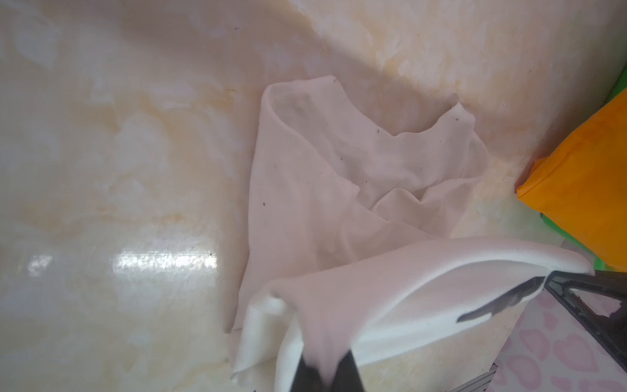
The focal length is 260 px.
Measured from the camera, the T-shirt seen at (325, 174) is 19 centimetres away.
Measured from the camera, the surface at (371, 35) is 18 centimetres away.
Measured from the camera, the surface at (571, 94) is 33 centimetres away.
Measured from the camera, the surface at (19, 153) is 12 centimetres away.
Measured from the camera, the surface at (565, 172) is 31 centimetres away.
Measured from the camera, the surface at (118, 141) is 14 centimetres away.
